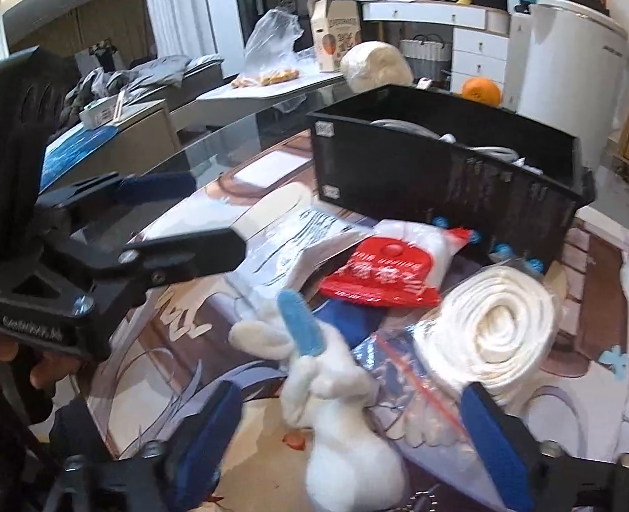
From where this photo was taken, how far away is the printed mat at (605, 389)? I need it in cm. Depth: 10.1 centimetres.
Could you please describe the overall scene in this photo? A table covered with a printed illustrated mat holds several items, with black and blue gripper parts visible at the edges of the view. The background shows a furnished room with white drawers, a curtain and other household things.
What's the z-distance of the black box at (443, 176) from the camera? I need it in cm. That's 16.1 centimetres.
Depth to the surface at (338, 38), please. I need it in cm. Close to 103.1 centimetres.
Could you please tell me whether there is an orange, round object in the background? Yes, there is.
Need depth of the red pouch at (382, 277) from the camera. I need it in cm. Somewhere near 14.5 centimetres.
